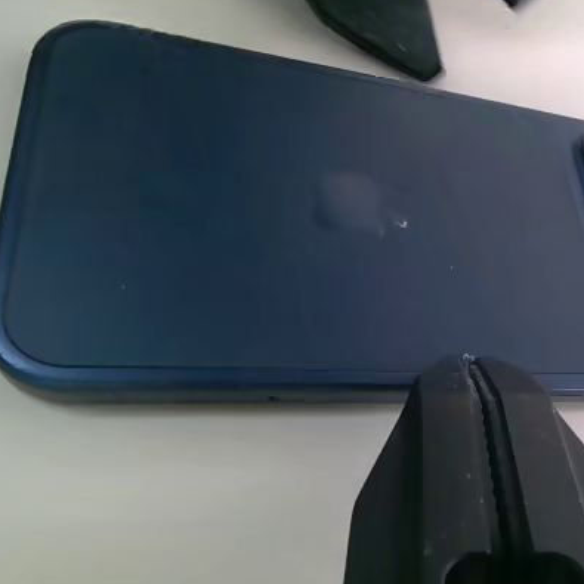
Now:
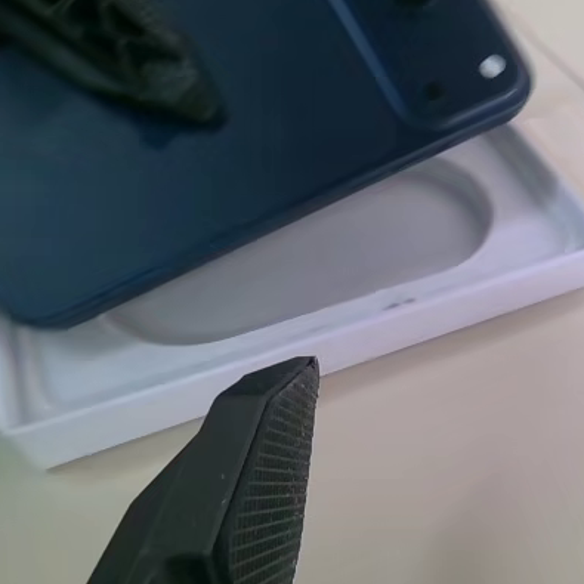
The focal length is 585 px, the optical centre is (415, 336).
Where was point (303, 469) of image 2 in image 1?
on the gripper
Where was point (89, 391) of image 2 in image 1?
out of view
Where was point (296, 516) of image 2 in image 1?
on the gripper
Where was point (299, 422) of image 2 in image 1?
on the gripper
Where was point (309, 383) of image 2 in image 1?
on the gripper
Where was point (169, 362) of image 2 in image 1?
out of view
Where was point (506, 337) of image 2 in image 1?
out of view
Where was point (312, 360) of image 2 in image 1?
on the gripper
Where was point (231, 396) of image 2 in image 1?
on the gripper
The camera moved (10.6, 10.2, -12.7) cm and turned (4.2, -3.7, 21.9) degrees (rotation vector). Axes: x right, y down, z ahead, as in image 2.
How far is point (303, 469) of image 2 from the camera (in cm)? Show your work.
In image 1: it moves with the camera, so can't triangulate
Estimated depth ~ 8.9 cm
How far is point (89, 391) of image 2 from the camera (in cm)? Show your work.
In image 1: out of view, so can't triangulate
Estimated depth ~ 16.5 cm
